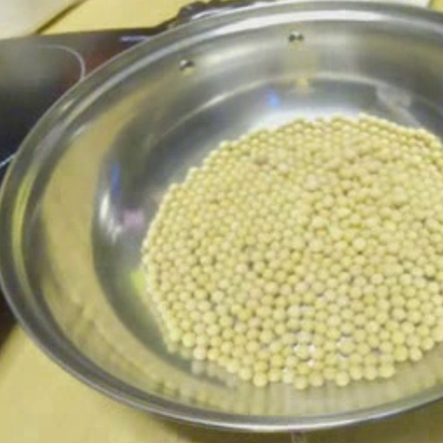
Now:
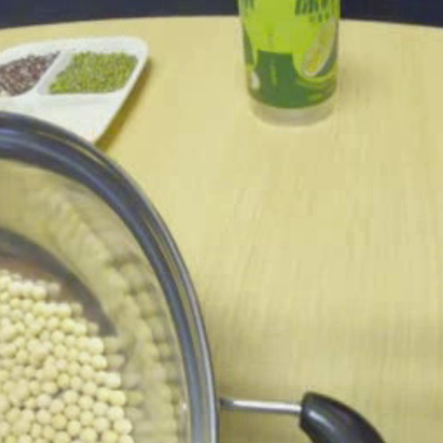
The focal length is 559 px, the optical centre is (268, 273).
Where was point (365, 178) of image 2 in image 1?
out of view
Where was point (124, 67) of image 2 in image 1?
out of view
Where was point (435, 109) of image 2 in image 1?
out of view
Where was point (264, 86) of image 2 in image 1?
out of view
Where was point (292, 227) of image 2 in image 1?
out of view
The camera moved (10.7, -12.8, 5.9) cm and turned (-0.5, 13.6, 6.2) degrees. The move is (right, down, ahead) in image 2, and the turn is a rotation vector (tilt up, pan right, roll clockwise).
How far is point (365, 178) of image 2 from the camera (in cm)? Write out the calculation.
In image 1: out of view, so can't triangulate
Depth ~ 33.5 cm
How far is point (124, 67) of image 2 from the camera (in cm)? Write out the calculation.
In image 1: out of view, so can't triangulate
Depth ~ 39.7 cm
